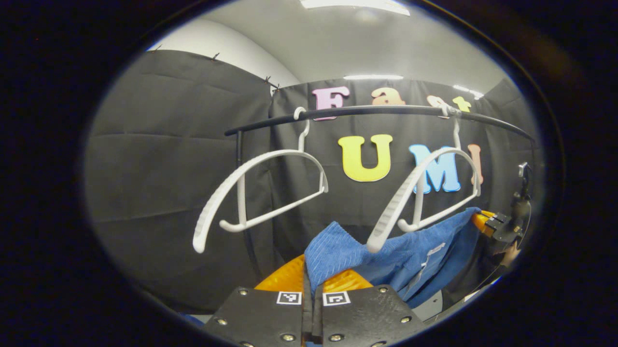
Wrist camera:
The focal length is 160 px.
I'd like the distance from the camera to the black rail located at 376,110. Approximately 8.7in
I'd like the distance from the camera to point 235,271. Approximately 28.8in
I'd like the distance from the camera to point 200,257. Approximately 22.2in
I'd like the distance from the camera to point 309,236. Approximately 33.2in
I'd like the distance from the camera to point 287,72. Approximately 88.8in
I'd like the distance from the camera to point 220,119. Approximately 30.6in
